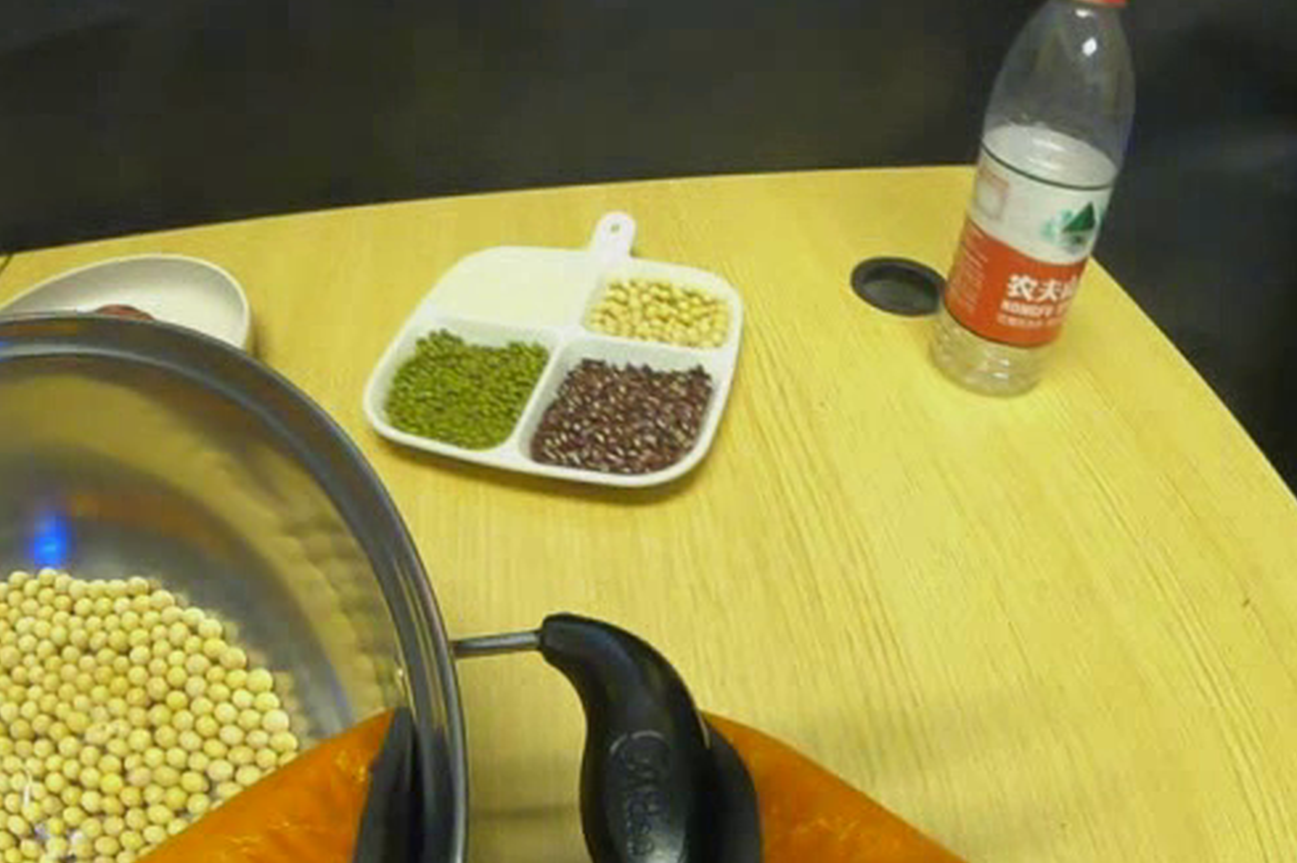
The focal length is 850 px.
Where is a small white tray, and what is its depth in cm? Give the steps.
Position in the image: (512, 297)
Edge pixels: (413, 311), (732, 375)
Size in the image = √((732 − 413)² + (375 − 311)²) = 325 px
Actual size ≈ 16.7 cm
Depth = focal length × actual size / size in the image = 850 × 16.7 / 325 = 43.7 cm
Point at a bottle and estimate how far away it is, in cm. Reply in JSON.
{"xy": [1054, 138], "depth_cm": 29.0}
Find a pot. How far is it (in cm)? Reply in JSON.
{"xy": [78, 443], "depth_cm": 22.0}
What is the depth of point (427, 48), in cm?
51.7
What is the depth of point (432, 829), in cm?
10.9
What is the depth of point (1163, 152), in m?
0.55
